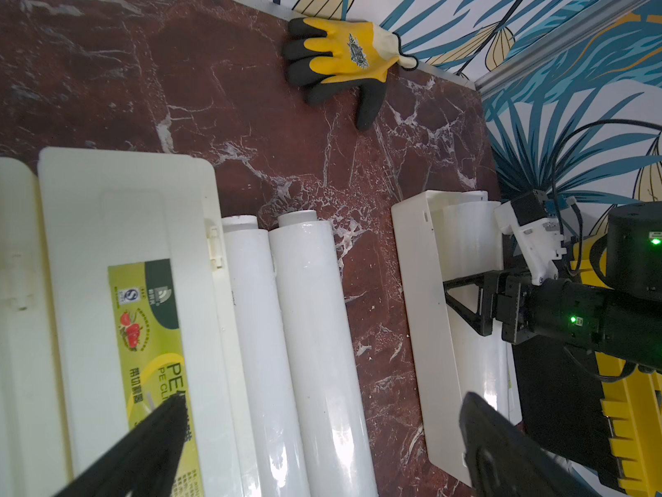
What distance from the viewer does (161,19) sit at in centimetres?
26.3

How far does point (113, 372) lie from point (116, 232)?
6.9 centimetres

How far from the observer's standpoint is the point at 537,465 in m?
0.066

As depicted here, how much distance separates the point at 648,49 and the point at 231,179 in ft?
2.334

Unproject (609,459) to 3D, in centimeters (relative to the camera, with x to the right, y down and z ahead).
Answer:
(42.1, 29.9, 43.6)

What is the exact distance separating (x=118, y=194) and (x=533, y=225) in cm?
36.7

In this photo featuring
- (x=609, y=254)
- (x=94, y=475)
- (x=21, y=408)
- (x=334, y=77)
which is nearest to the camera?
(x=94, y=475)

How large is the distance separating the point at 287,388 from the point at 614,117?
0.709m

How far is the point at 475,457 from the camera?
8.7 cm

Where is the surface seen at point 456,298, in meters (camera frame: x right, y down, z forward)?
(0.154, 0.058, 0.350)

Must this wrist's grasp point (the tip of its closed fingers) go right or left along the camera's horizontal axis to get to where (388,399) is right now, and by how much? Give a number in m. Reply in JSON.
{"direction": "right", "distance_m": 0.077}

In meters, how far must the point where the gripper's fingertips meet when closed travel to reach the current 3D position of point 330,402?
0.176

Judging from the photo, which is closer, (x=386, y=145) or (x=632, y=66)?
(x=386, y=145)

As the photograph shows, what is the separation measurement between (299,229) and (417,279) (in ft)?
0.682

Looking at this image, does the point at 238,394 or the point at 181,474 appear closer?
the point at 181,474

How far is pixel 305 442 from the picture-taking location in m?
0.250

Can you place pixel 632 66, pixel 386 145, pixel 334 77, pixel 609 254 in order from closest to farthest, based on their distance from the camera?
pixel 609 254 → pixel 334 77 → pixel 386 145 → pixel 632 66

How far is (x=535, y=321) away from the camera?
295 millimetres

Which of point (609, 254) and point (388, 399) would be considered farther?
point (388, 399)

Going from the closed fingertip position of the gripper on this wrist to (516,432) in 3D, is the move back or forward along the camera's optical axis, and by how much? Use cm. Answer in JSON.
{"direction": "back", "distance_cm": 2.0}

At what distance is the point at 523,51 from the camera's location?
0.593m

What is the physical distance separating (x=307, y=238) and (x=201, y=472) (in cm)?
17.1

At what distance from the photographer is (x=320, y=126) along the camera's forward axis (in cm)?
35.9

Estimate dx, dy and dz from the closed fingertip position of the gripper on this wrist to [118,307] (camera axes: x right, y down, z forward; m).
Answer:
(-0.111, -0.021, 0.050)

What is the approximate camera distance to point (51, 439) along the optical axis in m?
0.129

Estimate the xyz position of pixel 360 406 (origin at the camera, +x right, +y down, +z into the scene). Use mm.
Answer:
(28, 143, 273)

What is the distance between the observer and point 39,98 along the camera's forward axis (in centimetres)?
20.4
